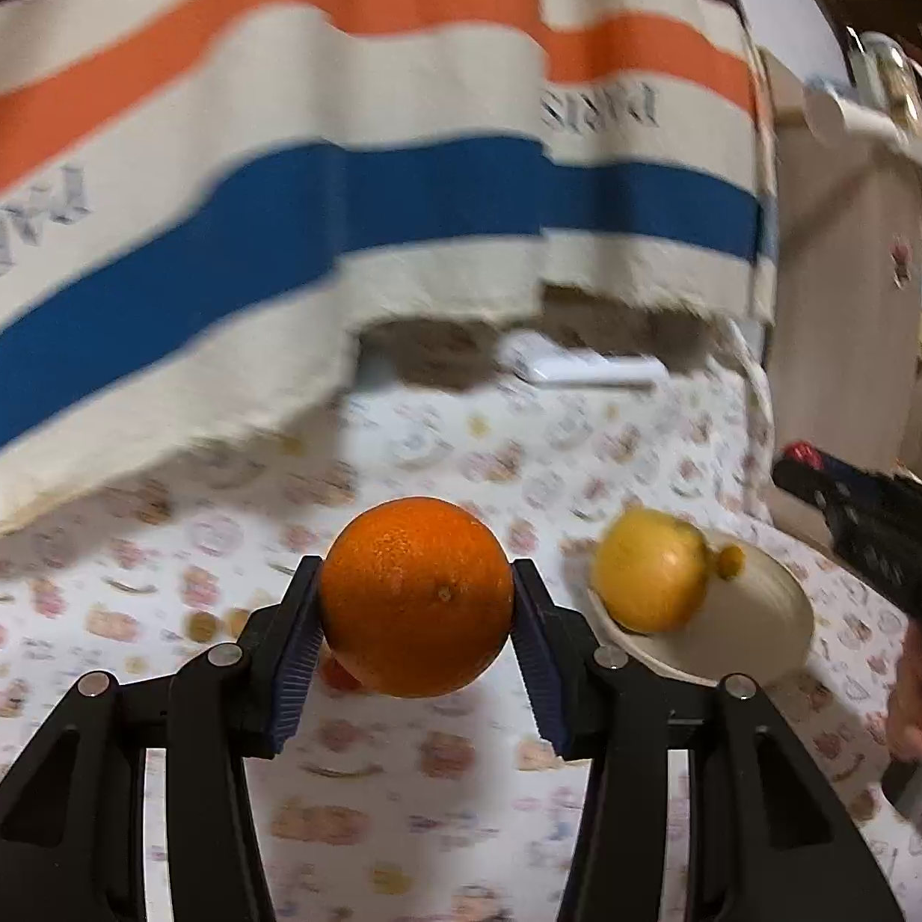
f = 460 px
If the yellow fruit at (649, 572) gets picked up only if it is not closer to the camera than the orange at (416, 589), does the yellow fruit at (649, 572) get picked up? yes
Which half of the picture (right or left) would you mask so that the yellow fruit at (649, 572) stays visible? left
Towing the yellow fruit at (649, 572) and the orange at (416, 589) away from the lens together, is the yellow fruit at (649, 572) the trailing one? no
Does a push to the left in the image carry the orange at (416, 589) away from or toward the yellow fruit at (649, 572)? away from
